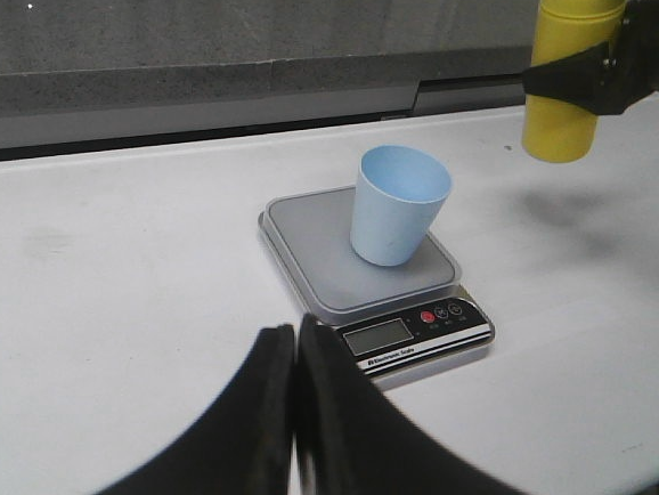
Question: Find the true width of the cup at (404, 185).
Answer: 64 millimetres

